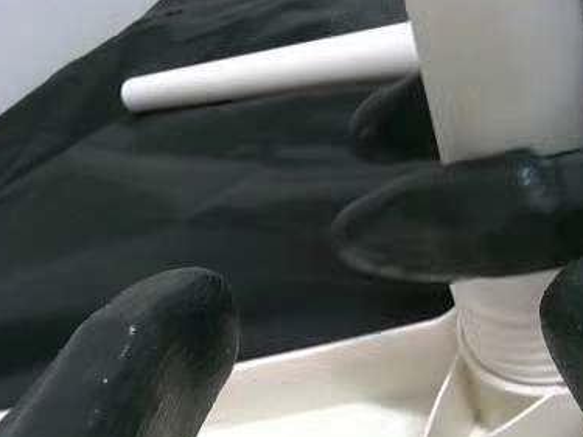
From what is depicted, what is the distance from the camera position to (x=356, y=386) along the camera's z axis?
0.644 feet

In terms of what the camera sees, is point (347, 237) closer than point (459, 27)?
No

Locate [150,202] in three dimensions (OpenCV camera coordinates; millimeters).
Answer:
(-76, -8, 346)

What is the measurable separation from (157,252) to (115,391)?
0.245 meters

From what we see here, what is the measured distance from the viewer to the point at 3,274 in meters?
0.338

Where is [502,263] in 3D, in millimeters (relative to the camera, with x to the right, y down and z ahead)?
(45, 9, 129)

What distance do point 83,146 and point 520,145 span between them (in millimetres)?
364

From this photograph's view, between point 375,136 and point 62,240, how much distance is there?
0.217m

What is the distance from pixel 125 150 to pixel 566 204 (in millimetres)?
336

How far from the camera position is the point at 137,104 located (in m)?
0.445

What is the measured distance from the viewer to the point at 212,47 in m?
0.526

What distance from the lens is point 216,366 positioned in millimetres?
92

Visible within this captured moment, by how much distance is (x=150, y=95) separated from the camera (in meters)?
0.438

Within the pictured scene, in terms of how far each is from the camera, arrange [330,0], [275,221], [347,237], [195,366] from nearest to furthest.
[195,366] → [347,237] → [275,221] → [330,0]

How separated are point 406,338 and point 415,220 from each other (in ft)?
0.205

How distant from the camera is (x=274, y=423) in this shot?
0.660 feet

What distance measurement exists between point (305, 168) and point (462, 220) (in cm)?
20.1

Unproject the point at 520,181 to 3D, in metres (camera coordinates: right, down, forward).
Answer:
(0.046, -0.007, 0.123)

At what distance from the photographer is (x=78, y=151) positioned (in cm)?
43.6

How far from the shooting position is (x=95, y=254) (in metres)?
0.324

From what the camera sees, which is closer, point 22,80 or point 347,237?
point 347,237

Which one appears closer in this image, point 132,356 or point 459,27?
point 132,356

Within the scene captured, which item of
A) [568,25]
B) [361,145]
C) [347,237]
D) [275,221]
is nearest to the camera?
[568,25]
